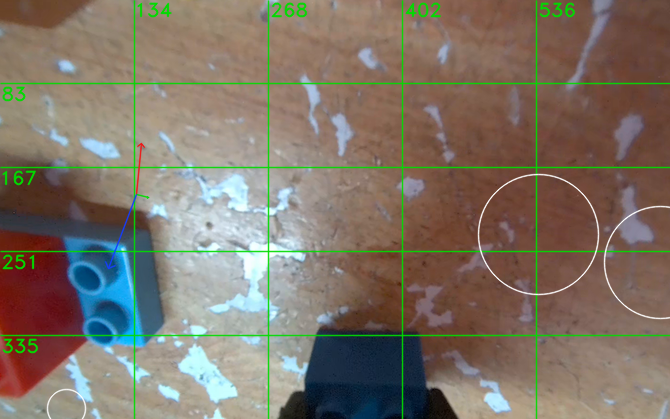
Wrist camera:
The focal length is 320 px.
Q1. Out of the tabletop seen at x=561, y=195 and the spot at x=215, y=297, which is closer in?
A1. The tabletop seen at x=561, y=195

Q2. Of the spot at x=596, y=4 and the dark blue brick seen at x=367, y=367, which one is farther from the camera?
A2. The dark blue brick seen at x=367, y=367

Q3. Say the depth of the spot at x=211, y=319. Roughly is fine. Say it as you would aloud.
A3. Four inches

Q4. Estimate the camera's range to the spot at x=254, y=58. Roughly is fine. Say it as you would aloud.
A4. Three inches

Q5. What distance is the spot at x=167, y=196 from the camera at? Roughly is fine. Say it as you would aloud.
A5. Four inches

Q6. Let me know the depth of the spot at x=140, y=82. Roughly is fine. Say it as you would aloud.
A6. Three inches

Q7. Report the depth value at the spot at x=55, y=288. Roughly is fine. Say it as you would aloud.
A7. Four inches

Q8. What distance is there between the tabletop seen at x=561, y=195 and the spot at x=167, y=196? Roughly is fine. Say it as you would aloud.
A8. Four inches

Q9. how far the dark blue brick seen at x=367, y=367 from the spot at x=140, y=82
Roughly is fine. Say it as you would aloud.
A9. Three inches

